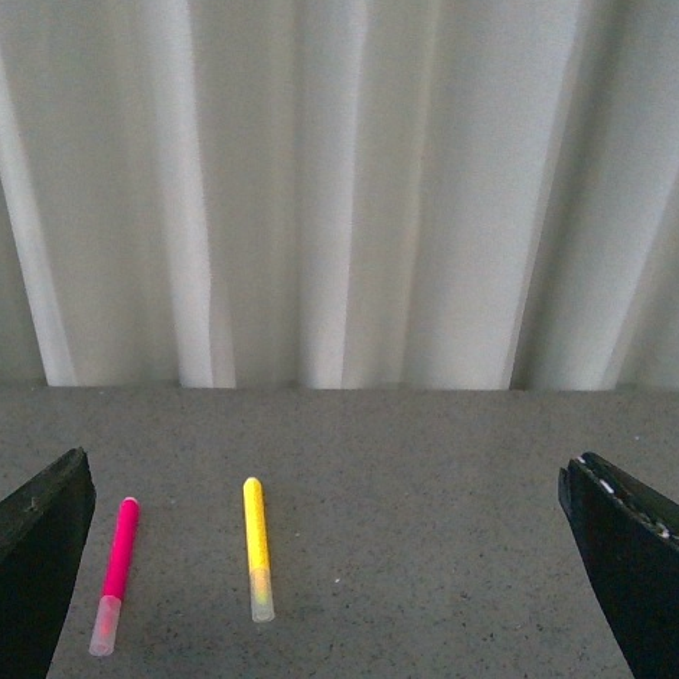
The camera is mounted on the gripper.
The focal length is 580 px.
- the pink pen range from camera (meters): 0.433
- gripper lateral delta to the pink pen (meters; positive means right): -0.122
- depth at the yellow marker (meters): 0.440
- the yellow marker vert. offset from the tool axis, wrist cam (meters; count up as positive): -0.283
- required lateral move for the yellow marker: left
